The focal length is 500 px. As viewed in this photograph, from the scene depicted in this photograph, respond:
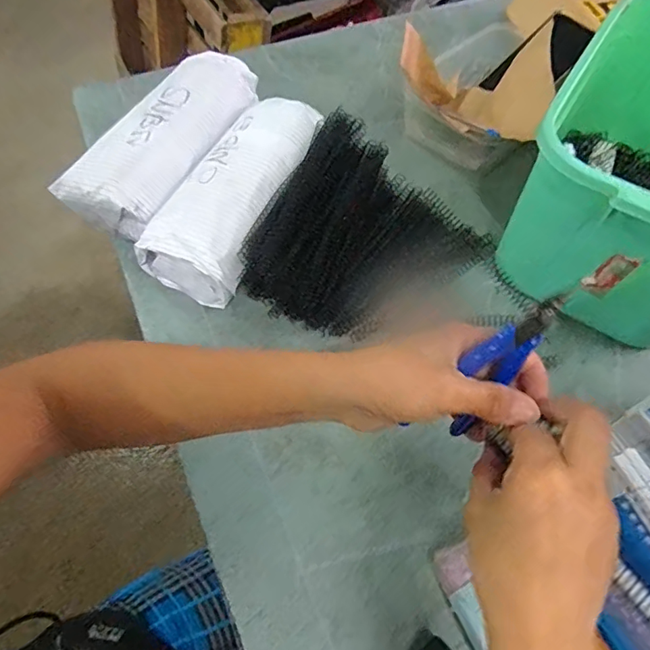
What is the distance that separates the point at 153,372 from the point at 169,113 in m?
0.370

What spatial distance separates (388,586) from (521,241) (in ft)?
1.180

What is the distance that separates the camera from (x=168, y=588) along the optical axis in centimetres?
54.2

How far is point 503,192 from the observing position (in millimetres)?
625

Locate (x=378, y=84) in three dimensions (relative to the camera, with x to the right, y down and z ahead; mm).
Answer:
(80, -365, 755)

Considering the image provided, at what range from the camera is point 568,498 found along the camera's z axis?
8.85 inches

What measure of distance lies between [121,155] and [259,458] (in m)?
0.352

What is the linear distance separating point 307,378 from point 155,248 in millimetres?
267

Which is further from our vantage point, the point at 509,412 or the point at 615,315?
the point at 615,315

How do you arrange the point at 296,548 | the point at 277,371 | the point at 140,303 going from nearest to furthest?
the point at 277,371, the point at 296,548, the point at 140,303

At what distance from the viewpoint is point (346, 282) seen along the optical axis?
0.531 m

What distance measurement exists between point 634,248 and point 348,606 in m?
0.383

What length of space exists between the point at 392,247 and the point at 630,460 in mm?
330

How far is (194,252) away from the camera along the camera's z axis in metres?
0.480

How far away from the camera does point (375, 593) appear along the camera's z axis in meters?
0.402

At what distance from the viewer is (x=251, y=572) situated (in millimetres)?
411

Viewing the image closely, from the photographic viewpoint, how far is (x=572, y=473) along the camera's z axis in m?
0.230

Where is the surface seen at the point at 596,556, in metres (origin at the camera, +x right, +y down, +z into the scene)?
(0.121, 0.103, 0.222)

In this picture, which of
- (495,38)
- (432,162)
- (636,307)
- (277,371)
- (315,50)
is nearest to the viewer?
(277,371)

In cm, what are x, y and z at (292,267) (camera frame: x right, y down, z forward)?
(-3.3, -6.0, 52.0)

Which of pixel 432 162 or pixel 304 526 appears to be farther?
pixel 432 162

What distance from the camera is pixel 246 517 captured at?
43.1 centimetres

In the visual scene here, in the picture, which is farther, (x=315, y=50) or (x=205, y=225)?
(x=315, y=50)
